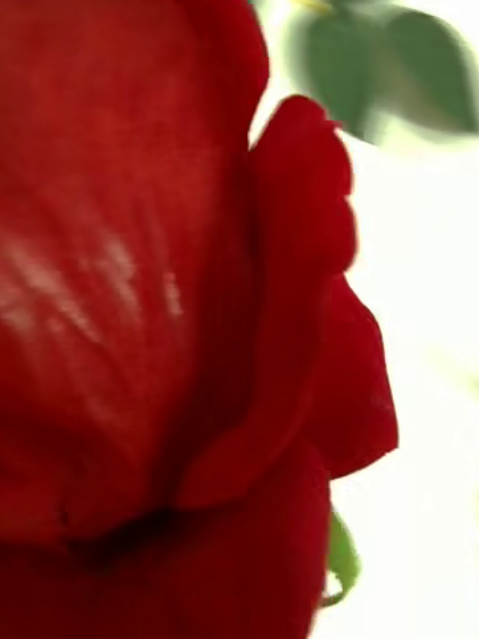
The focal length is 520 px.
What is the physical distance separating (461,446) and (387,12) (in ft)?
0.688

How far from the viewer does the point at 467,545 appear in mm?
286

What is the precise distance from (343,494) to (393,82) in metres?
0.195

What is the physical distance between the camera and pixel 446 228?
255 mm

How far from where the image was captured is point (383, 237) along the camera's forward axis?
0.247 meters

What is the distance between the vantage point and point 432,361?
0.264 m

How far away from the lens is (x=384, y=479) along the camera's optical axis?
268mm

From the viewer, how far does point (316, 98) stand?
0.227 metres

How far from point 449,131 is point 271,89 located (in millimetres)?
87

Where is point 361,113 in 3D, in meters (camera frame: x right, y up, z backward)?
(0.053, 0.090, -0.233)

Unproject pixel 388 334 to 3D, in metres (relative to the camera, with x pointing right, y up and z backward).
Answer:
(0.072, -0.007, -0.255)

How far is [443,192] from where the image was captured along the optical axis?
25.2 cm

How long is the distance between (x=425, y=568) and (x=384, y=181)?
8.11 inches

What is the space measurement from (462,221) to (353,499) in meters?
0.148

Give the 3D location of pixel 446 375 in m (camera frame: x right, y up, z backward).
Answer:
(0.105, -0.029, -0.267)

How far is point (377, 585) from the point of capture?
0.275 m

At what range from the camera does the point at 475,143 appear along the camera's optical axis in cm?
25.2

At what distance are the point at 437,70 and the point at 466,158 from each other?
0.042 m
